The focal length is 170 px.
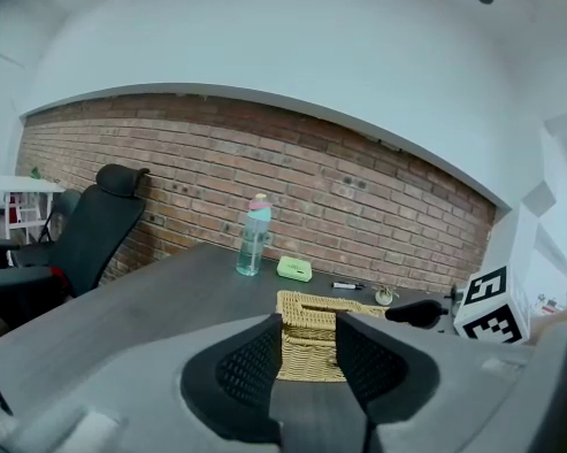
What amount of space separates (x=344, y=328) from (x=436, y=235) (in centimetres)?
102.6

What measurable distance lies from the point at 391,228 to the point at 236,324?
0.865 m

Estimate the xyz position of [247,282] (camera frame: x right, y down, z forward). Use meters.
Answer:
(-0.115, 0.174, 0.537)

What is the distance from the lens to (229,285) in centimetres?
48.8

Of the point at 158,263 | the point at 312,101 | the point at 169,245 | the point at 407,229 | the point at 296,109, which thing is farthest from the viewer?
the point at 169,245

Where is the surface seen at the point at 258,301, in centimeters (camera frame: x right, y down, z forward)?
(-7.1, 19.8, 44.2)

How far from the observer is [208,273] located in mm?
528

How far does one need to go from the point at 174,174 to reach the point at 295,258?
72.2 cm

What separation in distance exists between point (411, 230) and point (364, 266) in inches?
12.54

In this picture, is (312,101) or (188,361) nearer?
(188,361)

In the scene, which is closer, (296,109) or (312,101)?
(312,101)

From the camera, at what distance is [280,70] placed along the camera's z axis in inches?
23.16

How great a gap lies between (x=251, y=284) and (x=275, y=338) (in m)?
0.451

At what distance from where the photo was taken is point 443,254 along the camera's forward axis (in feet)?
2.432

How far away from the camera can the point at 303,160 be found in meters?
0.753

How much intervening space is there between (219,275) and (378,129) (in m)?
0.819

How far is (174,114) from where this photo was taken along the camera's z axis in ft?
2.538

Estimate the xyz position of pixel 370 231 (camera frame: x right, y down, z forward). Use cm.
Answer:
(41.7, 2.5, 76.2)

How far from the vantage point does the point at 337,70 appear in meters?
0.568

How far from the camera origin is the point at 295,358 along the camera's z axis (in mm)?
218

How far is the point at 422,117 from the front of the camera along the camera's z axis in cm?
55.6

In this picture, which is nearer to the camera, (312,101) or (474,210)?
(312,101)

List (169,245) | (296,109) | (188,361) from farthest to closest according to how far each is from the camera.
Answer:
(169,245), (296,109), (188,361)
